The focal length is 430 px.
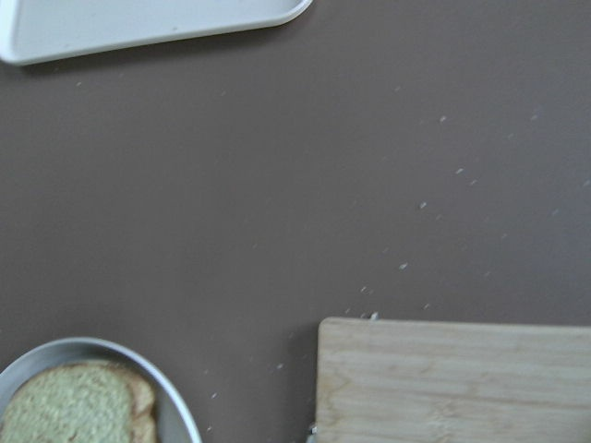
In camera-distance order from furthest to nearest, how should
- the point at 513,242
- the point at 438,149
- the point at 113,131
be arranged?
the point at 113,131 > the point at 438,149 > the point at 513,242

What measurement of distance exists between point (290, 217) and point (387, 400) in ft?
0.43

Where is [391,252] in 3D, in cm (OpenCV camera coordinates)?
(6.1, 2.1, 27.8)

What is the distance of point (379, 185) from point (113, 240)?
8.19 inches

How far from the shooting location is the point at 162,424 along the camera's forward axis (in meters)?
0.28

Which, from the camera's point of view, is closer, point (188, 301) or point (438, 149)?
point (438, 149)

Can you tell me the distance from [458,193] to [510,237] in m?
0.04

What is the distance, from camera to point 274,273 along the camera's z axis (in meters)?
0.29

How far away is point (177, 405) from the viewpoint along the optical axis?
26.9 centimetres

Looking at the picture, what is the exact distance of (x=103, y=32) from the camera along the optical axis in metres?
0.37

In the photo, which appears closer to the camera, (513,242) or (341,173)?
(513,242)

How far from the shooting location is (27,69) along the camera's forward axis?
39.2cm

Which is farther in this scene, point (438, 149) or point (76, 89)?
point (76, 89)

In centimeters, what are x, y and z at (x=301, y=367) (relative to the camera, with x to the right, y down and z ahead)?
(0.3, 9.6, 27.9)

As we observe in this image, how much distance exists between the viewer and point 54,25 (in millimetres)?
391

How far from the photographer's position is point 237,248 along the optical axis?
30.6 centimetres

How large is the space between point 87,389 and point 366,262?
200 millimetres

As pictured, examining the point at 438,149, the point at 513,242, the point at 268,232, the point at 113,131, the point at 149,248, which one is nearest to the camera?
the point at 513,242

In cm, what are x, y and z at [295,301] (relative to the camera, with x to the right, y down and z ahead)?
(-0.1, 5.5, 28.8)

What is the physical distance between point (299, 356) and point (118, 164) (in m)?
0.21

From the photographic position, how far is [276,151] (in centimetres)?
31.1

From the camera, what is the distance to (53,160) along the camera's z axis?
364 millimetres

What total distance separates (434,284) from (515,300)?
1.84 inches
